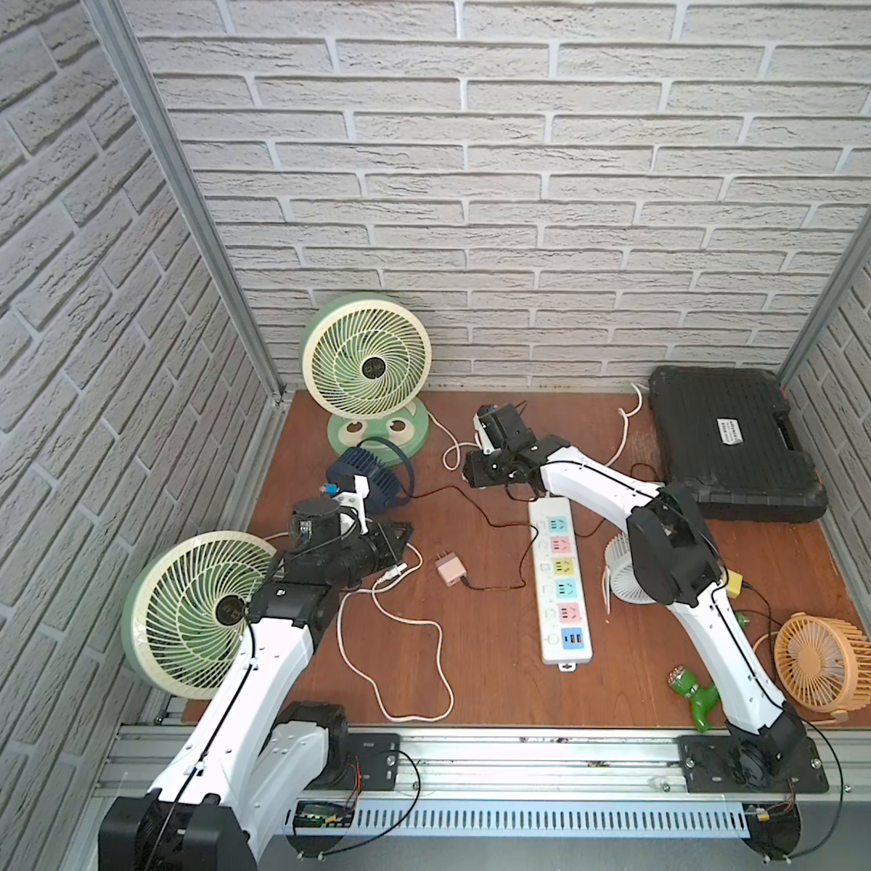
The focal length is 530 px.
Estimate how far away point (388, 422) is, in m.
1.124
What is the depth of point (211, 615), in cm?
74.2
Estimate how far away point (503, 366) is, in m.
1.216
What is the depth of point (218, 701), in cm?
47.5
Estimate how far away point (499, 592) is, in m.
0.922
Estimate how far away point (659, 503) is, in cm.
65.1
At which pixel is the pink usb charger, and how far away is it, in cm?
(450, 566), 92.6 cm
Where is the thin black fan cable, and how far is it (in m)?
(435, 491), 1.020 m
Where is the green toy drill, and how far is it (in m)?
(676, 675), 0.805 m
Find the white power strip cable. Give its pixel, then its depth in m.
(631, 414), 1.189 m
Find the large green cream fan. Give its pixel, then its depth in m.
(186, 610), 0.722 m
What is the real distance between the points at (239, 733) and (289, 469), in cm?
70.0
